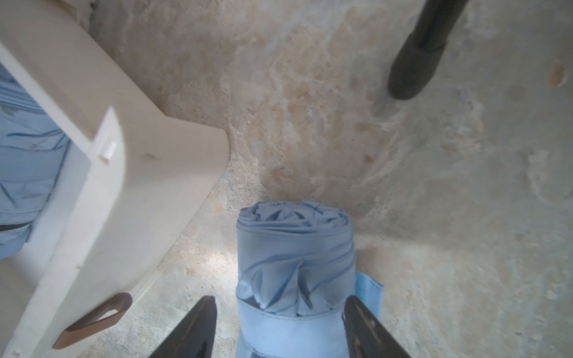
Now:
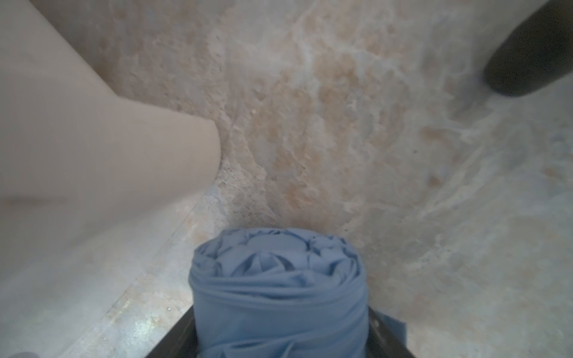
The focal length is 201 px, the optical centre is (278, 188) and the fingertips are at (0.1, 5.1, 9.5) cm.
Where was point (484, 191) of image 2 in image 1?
[404, 163]
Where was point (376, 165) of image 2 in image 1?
[328, 150]
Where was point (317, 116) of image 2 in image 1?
[288, 122]
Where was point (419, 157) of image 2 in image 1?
[356, 143]
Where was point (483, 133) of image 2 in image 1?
[396, 124]
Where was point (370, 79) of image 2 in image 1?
[318, 96]
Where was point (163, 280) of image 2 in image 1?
[194, 240]
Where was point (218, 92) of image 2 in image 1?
[227, 111]
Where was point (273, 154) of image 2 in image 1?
[262, 148]
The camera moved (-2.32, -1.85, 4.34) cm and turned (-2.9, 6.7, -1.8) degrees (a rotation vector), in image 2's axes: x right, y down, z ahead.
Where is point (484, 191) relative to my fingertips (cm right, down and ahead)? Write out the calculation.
In image 1: (404, 163)
Lens distortion: small
Without the rotation = (404, 163) rotated by (2.9, -6.7, 1.8) degrees = (375, 158)
Parallax in x = 375 - 484 = -109 px
Pixels from centre = 375 - 278 = 97 px
Depth = (focal length · move right - pixels from centre · move ahead) / parallax = (201 · (-2.32) - 97 · 4.34) / (-109) = (-466.32 - 420.98) / (-109) = -887.3 / (-109) = 8.1 cm
Right of the camera = (x - centre x) · depth / focal length = (484 - 278) · 8.1 / 201 = 8.3 cm
Down from the camera = (y - centre y) · depth / focal length = (191 - 188) · 8.1 / 201 = 0.1 cm
From the fingertips = (right, down, depth) - fingertips = (8.3, 0.1, 8.1) - (0.1, 5.1, 9.5) = (8.2, -5.0, -1.4) cm
Between the fingers? no
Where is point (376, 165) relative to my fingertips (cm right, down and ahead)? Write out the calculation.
In image 1: (328, 150)
Lens distortion: small
Without the rotation = (328, 150) rotated by (2.9, -6.7, 1.8) degrees = (305, 142)
Parallax in x = 305 - 376 = -71 px
Pixels from centre = 305 - 278 = 27 px
Depth = (focal length · move right - pixels from centre · move ahead) / parallax = (201 · (-2.32) - 27 · 4.34) / (-71) = (-466.32 - 117.18) / (-71) = -583.5 / (-71) = 8.2 cm
Right of the camera = (x - centre x) · depth / focal length = (376 - 278) · 8.2 / 201 = 4.0 cm
Down from the camera = (y - centre y) · depth / focal length = (165 - 188) · 8.2 / 201 = -0.9 cm
From the fingertips = (right, down, depth) - fingertips = (4.0, -0.9, 8.2) - (0.1, 5.1, 9.5) = (3.9, -6.0, -1.3) cm
Between the fingers? no
